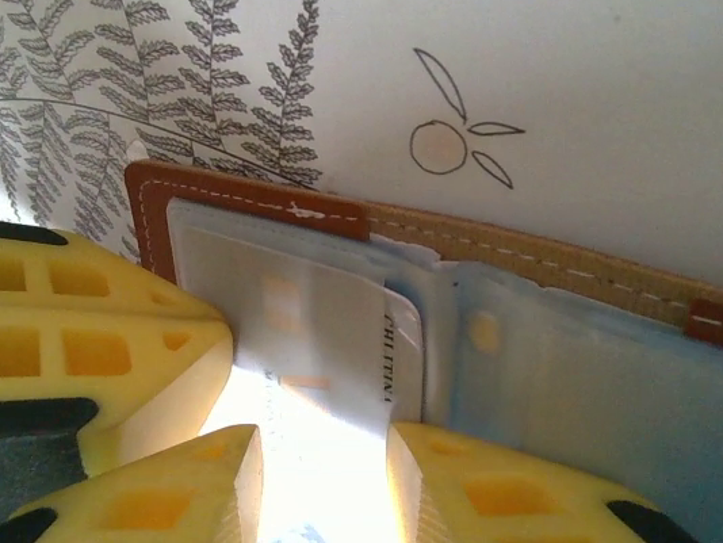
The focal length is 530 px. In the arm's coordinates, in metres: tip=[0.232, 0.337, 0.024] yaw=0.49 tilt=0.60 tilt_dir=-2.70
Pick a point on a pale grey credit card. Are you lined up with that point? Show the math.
Pale grey credit card: at (293, 312)
Where the gripper would land if lowered straight down: (351, 422)
Gap right in the image ~ -0.012 m
Gap up in the image ~ 0.019 m
Image right, in the arm's axes = (cos(yaw), sin(yaw)) = (cos(0.49), sin(0.49)) = (0.882, 0.471)
Image up, in the arm's axes = (-sin(yaw), cos(yaw)) = (-0.471, 0.882)
Move = gap right * image right + gap up * image up = -0.012 * (0.882, 0.471) + 0.019 * (-0.471, 0.882) = (-0.020, 0.011) m
New position = tip + move = (0.232, 0.337) + (-0.020, 0.011) = (0.212, 0.348) m
Distance to move = sqrt((-0.020)**2 + 0.011**2) = 0.023 m
Lined up (within 0.02 m)? 0.023 >= 0.02, so no
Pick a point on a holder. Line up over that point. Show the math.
Holder: at (238, 209)
Where the gripper would land if lowered straight down: (351, 422)
Gap right in the image ~ -0.026 m
Gap up in the image ~ 0.036 m
Image right, in the arm's axes = (cos(yaw), sin(yaw)) = (cos(0.49), sin(0.49)) = (0.882, 0.471)
Image up, in the arm's axes = (-sin(yaw), cos(yaw)) = (-0.471, 0.882)
Move = gap right * image right + gap up * image up = -0.026 * (0.882, 0.471) + 0.036 * (-0.471, 0.882) = (-0.040, 0.020) m
New position = tip + move = (0.232, 0.337) + (-0.040, 0.020) = (0.192, 0.357) m
Distance to move = sqrt((-0.040)**2 + 0.020**2) = 0.045 m
Lined up to begin with (within 0.02 m)? 0.045 >= 0.02, so no
